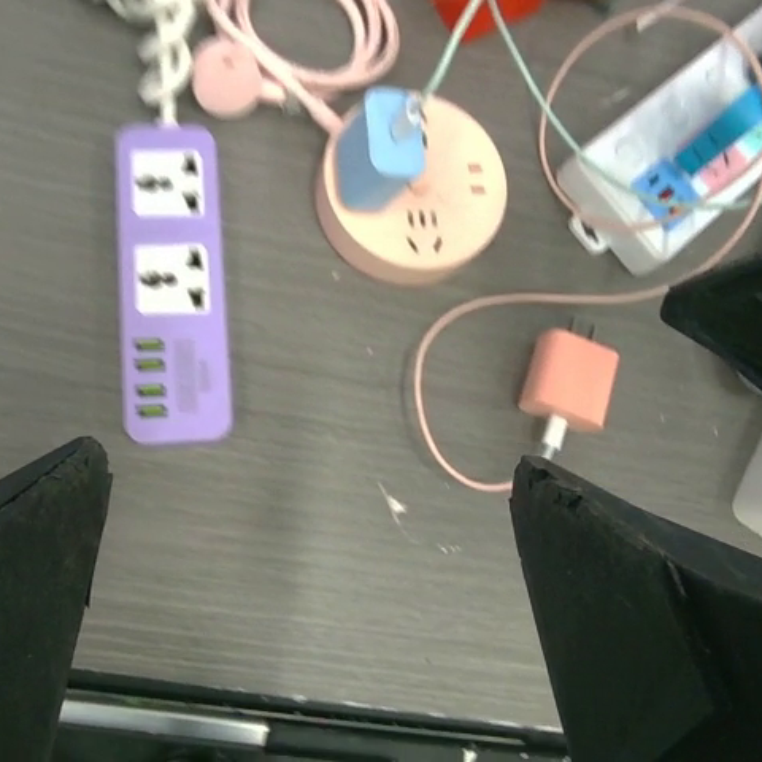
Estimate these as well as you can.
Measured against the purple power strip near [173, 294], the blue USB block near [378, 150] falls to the right in the image.
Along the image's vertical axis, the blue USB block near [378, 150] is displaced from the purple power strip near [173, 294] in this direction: up.
